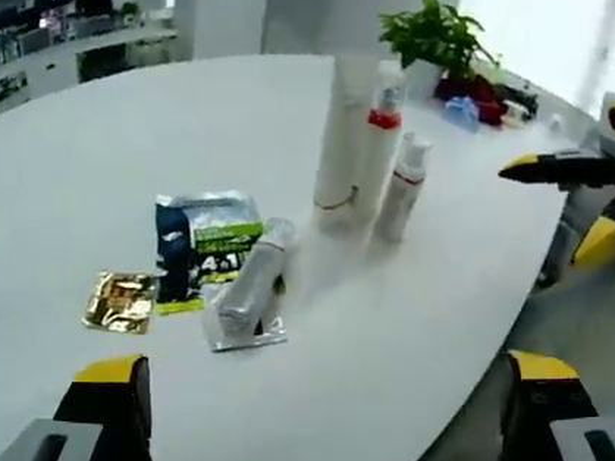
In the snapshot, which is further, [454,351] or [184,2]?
[184,2]

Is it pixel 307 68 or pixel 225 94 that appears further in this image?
pixel 307 68

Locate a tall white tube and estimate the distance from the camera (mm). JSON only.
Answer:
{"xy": [341, 144], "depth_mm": 278}

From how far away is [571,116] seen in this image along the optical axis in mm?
1371

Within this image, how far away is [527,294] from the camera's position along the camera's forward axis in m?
0.30

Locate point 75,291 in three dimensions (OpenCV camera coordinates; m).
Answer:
(-0.221, 0.058, 0.231)

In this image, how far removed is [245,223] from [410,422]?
252 mm

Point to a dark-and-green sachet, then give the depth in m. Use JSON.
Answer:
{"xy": [201, 240], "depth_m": 0.303}

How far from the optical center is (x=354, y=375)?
22.2 cm

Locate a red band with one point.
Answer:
[385, 119]

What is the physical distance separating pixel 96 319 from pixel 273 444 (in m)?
0.18

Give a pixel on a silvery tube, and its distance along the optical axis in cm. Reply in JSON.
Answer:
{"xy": [250, 284], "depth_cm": 23.7}

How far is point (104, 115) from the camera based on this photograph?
53.0 cm

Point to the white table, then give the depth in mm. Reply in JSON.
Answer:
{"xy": [110, 159], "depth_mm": 401}

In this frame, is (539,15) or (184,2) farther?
(184,2)

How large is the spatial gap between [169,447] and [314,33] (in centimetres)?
327.4

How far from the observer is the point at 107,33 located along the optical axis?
2.38 meters

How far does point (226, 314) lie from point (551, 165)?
33.3cm

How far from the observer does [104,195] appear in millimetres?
338

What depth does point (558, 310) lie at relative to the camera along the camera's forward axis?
25.3 cm

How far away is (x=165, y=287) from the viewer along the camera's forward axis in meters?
0.26

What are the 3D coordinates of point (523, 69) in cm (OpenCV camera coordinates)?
(148.8, -111.3, 155.3)

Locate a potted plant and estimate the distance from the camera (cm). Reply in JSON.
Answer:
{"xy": [441, 34], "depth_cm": 80.7}
